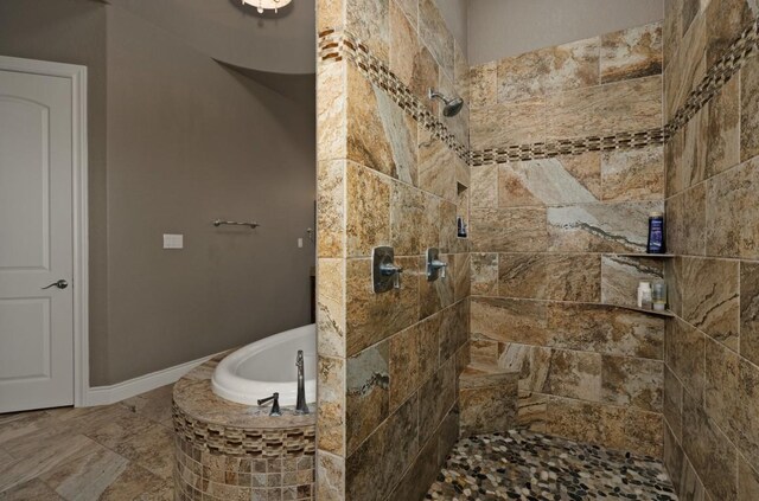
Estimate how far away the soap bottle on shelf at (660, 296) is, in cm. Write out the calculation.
Opposite edges: (659, 280), (659, 312)
True size ≈ 16.8 cm
Size in the image = 312 - 280 = 32 px
Focal length ≈ 350 px
Distance from the camera = focal length × true size / size in the image = 350 × 16.8 / 32 = 183.8 cm
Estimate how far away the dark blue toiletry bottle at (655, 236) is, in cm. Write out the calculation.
Opposite edges: (656, 213), (655, 254)
True size ≈ 21.2 cm
Size in the image = √((656 - 655)² + (254 - 213)²) = 41 px
Distance from the camera = focal length × true size / size in the image = 350 × 21.2 / 41 = 181.0 cm
